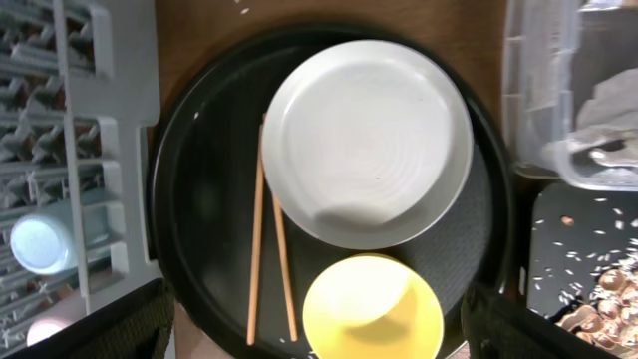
Would you need to slide right to line up with the chopstick seen at column 260, row 168?
=> No.
Where do I need to move, side to side and up and down, to be pointing at the bowl seen at column 373, row 313? Round it. Use a full sentence.
=> To line the gripper up with the bowl seen at column 373, row 313, it should move 2 inches to the right and 7 inches down.
Is the chopstick seen at column 260, row 168 beyond where the jaws end up after a 5 inches advance along their pointing direction?
=> Yes.
How far forward is the bowl seen at column 373, row 313, measured from the fingertips along where the gripper points? Round it. Use a full sentence.
=> For the fingertips to be even with the bowl seen at column 373, row 313, the arm must advance 7 inches.
